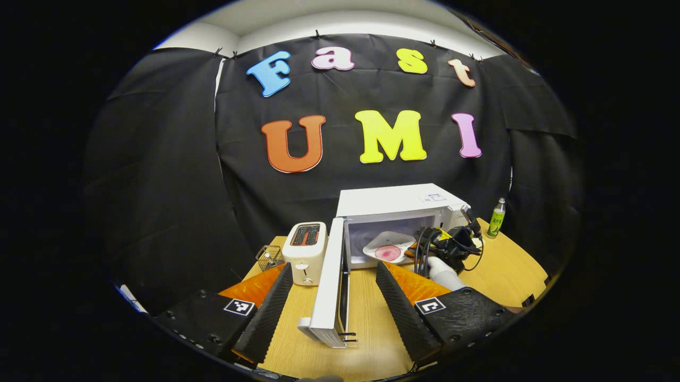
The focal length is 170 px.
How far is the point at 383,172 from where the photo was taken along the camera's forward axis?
767mm

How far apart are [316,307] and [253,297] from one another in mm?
124

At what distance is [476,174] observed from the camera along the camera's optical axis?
28.66 inches

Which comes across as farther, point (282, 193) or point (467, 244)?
point (282, 193)

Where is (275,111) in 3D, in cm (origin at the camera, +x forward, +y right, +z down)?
(68.2, -30.2, -44.9)

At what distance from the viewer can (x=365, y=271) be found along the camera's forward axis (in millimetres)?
504

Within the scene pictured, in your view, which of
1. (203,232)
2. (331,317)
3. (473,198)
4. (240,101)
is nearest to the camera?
(331,317)

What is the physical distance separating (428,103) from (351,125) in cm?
45.5

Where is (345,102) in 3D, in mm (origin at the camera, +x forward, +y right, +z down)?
(691, 30, -491)

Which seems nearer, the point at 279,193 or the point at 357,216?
the point at 357,216

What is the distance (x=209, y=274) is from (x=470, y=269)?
1094 millimetres

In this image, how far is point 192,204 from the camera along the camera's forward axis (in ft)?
1.732

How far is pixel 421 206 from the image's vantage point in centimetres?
43.2

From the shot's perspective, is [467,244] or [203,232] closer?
[467,244]

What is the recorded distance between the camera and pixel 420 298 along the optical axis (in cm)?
7.7

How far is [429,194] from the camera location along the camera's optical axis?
52.1cm

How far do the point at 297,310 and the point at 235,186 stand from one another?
69.2cm

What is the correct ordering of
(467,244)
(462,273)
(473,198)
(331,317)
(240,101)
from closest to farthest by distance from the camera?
1. (331,317)
2. (467,244)
3. (462,273)
4. (240,101)
5. (473,198)

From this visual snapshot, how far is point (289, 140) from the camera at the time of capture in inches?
28.37

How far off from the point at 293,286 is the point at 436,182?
2.688ft

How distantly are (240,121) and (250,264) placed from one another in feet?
2.855

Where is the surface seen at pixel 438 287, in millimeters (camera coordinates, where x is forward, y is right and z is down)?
(86, 69, 74)

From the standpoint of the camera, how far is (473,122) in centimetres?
65.2
